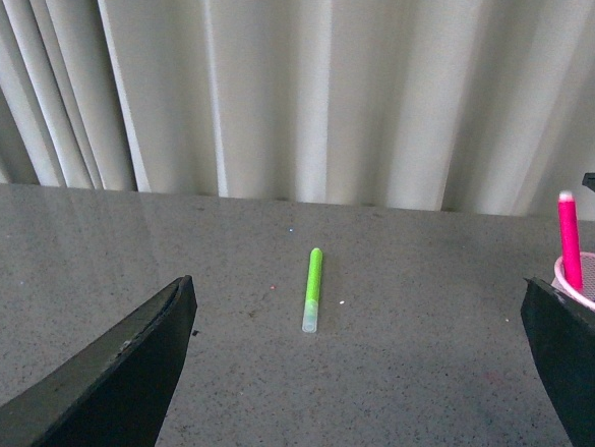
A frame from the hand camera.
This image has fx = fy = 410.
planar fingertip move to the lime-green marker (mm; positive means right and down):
(-17, 259)
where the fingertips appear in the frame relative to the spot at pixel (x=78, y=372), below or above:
above
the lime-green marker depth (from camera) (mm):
446
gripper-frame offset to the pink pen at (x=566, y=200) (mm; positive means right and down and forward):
(212, 104, 237)
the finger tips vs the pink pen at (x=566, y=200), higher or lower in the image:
lower
